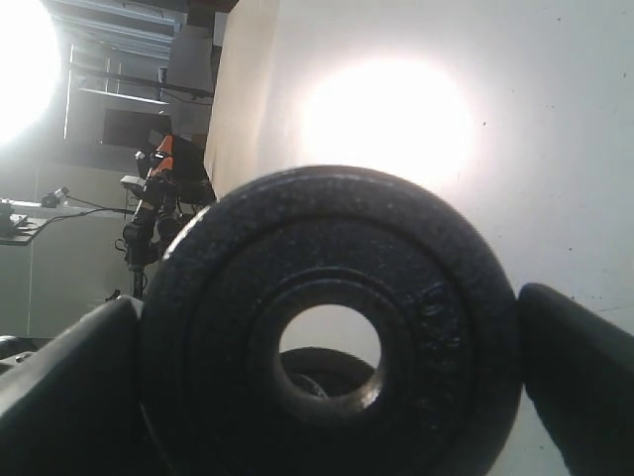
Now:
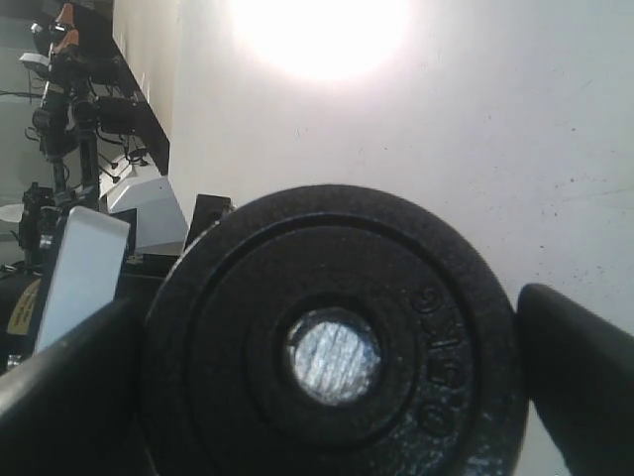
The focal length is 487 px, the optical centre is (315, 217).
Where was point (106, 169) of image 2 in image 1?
hidden
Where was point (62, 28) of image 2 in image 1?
[161, 155]
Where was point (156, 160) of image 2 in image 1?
hidden
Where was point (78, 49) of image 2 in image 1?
[171, 173]
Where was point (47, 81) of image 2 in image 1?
[140, 200]
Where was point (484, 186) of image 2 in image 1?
hidden
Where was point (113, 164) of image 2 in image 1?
hidden
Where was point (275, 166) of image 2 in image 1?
hidden
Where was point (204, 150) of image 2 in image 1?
hidden
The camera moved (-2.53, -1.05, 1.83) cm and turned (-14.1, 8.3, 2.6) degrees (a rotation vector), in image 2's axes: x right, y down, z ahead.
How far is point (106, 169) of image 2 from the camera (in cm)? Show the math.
In image 1: hidden, so can't triangulate
Depth by eye: about 176.1 cm
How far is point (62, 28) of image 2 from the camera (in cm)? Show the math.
In image 1: (161, 155)
Lens distortion: small
Corrected for the turn = (161, 155) rotated by (14.1, -8.3, -2.6) degrees = (59, 28)
Parallax in x = 59 - 62 = -3 px, too small to triangulate
Depth by eye: about 156.4 cm
